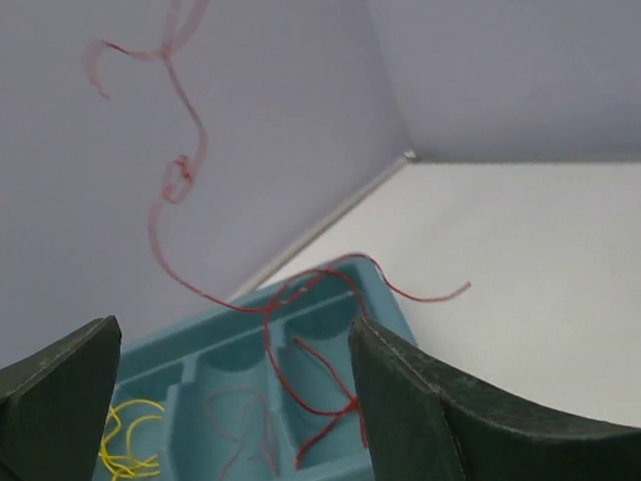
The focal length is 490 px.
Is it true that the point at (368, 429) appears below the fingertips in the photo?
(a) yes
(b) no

a

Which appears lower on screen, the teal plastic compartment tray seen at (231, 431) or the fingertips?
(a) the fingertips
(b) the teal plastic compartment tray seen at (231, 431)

b

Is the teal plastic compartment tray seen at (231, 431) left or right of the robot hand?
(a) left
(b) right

a

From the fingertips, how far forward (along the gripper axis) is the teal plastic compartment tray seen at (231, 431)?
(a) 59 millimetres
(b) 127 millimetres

b

